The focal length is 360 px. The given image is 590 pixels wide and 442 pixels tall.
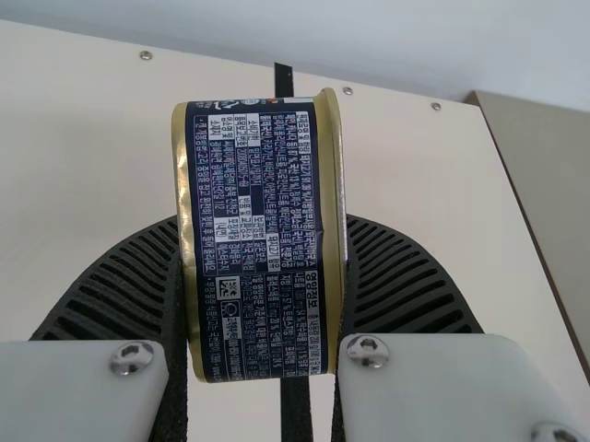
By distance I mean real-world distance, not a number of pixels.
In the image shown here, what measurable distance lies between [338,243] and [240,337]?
3.7 centimetres

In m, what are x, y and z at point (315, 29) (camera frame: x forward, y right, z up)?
(0.484, 0.027, 0.257)

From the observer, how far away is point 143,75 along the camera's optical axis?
16.06 inches

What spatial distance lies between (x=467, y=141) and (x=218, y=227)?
0.510 m

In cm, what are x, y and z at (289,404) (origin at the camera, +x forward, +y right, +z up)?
(29.2, -0.6, -14.9)

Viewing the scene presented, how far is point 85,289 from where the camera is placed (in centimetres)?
8.5

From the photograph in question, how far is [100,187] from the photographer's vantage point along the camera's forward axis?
0.336 m

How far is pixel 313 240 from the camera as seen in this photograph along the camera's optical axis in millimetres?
98

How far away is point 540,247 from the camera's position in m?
0.459

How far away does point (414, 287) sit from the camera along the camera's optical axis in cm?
8.6

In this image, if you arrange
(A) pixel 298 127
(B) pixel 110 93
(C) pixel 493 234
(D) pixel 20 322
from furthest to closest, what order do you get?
(C) pixel 493 234 → (B) pixel 110 93 → (D) pixel 20 322 → (A) pixel 298 127

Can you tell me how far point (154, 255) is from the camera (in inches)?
3.89

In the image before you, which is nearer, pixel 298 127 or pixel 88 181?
pixel 298 127

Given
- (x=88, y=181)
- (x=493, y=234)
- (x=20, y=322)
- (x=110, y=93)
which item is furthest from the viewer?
(x=493, y=234)

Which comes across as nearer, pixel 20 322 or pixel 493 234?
pixel 20 322

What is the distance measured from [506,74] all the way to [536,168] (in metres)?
0.163

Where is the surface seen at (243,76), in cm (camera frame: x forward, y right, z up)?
(44.9, -6.5, 17.9)

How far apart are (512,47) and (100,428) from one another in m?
0.658

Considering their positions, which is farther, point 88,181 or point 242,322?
point 88,181

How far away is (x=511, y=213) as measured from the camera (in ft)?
1.554

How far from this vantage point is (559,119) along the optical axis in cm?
61.8

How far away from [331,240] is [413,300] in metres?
0.027

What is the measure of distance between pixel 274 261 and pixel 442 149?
18.05 inches
